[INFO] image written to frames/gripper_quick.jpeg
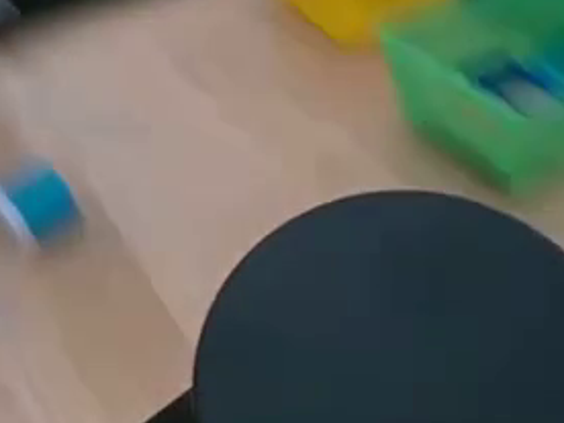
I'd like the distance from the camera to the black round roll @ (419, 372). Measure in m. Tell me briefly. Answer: Maybe 0.066m.
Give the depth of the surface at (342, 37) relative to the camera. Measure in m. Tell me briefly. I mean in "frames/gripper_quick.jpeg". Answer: Maybe 0.456m.
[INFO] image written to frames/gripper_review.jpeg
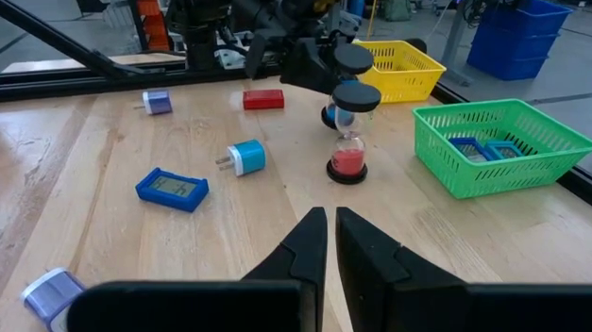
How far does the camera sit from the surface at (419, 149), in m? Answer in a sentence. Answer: It's 0.363m away.
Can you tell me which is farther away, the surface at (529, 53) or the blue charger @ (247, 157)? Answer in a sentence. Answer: The surface at (529, 53) is further.
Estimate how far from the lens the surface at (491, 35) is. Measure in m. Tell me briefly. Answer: Roughly 2.654m from the viewpoint.
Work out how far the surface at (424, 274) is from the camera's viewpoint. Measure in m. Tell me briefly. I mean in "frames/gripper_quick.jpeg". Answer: About 0.072m.
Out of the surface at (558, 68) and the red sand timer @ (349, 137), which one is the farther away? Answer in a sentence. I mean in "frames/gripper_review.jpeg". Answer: The surface at (558, 68) lies farther out.
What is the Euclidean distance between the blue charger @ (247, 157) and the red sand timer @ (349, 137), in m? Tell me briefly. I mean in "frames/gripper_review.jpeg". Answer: roughly 0.110m
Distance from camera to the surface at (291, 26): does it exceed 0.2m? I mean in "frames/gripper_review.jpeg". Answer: yes
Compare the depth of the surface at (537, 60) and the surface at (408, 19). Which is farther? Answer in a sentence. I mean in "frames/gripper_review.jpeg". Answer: I think the surface at (408, 19).
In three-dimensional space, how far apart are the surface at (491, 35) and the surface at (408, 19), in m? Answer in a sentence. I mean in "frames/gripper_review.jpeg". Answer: They're about 1.332m apart.
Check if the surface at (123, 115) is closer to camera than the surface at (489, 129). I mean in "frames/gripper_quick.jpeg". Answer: no
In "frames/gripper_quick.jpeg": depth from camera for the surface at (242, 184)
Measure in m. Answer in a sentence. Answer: It's about 0.369m away.
